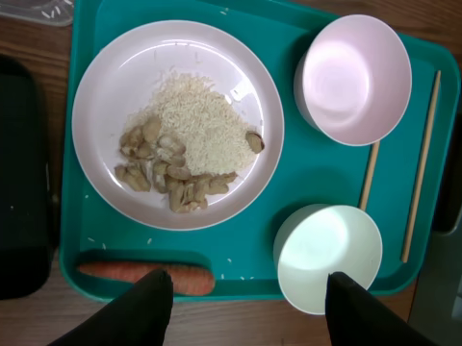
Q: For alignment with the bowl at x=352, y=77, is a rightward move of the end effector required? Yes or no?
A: Yes.
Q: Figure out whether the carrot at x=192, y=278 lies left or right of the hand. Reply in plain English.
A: Left for the carrot at x=192, y=278.
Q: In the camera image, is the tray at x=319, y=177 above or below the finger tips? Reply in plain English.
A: The tray at x=319, y=177 appears above the finger tips in the camera image.
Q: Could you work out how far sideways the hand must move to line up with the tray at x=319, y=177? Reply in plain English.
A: Around 7.7 centimetres to the right.
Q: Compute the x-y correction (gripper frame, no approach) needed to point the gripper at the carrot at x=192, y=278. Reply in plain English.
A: The gripper should go 5.5 centimetres to the left and 15.3 centimetres down.
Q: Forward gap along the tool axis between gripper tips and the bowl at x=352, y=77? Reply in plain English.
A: The bowl at x=352, y=77 is 27.7 centimetres ahead.
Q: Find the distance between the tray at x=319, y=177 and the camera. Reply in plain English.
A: Around 34.8 centimetres.
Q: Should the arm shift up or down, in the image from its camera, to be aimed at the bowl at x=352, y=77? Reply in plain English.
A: In the picture, up.
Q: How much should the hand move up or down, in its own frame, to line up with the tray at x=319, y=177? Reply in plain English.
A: In the gripper's frame, the vertical correction needed to align with the tray at x=319, y=177 is 8.4 centimetres down.
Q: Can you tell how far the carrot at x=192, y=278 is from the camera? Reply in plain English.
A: I'd estimate 30.4 centimetres.
